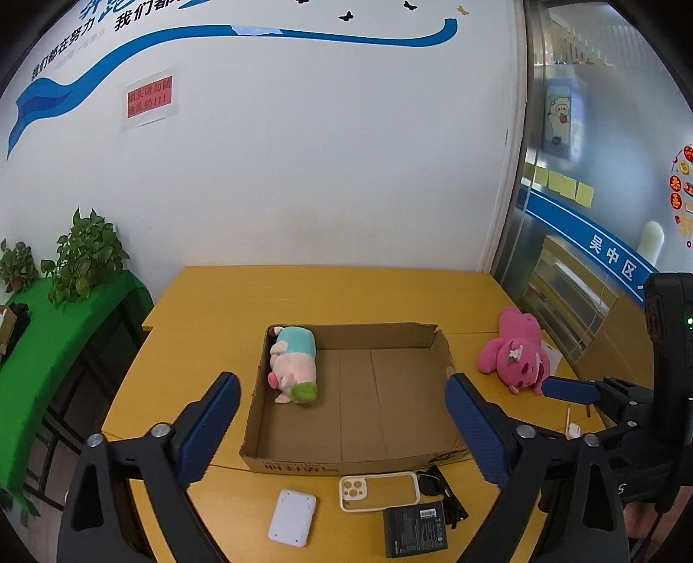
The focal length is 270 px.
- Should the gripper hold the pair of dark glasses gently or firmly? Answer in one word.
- Gently
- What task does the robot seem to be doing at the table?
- Sorting items into a box
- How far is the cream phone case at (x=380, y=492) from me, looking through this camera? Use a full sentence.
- Seen from the camera, the cream phone case at (x=380, y=492) lies at a depth of 40 centimeters.
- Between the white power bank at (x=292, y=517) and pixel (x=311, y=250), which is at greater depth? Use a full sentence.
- Depth comparison of the white power bank at (x=292, y=517) and pixel (x=311, y=250): the farther is pixel (x=311, y=250).
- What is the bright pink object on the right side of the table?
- It is a pink plush toy.
